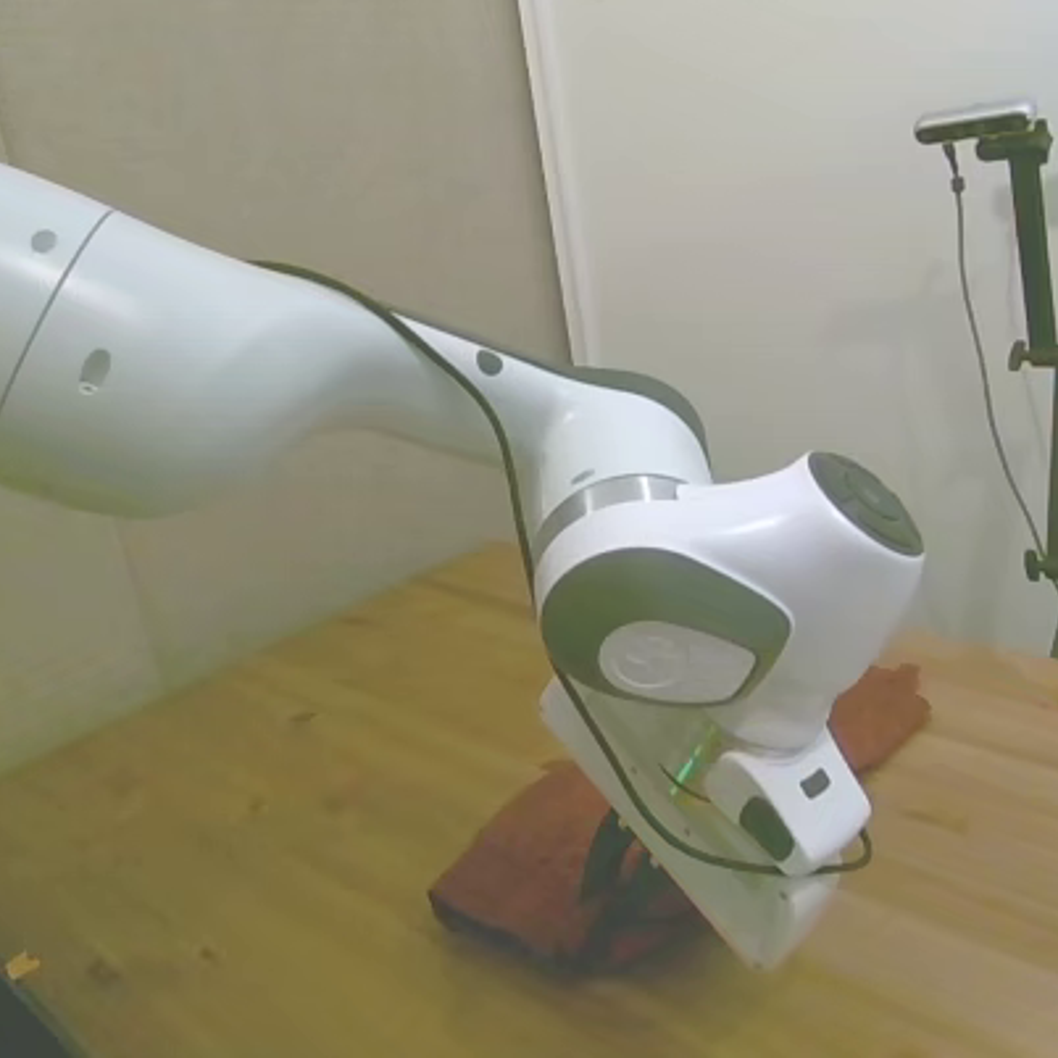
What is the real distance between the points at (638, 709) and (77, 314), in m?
0.353
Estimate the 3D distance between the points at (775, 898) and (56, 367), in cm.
40.9
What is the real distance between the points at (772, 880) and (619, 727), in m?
0.117
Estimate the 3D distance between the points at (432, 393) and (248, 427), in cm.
12.4
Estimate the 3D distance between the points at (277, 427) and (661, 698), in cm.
20.0
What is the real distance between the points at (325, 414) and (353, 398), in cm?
1.9
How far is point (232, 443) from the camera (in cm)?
37.7
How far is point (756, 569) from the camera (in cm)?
45.1
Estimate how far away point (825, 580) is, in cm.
45.6
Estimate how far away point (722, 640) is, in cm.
44.1
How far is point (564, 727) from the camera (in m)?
0.613
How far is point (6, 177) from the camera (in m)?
0.358
